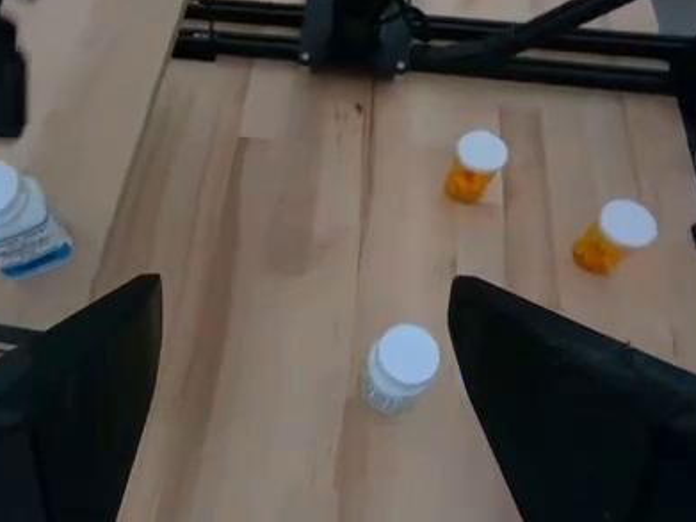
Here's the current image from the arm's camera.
1. Does the cap at pixel [629, 228] measure under 0.08 metres across?
Yes.
2. Toward which side of the frame must the white bottle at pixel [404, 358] be moved to get to the cap at pixel [629, 228]? Say left or right.
right
3. relative to the cap at pixel [629, 228], is the white bottle down or up in the photo
down
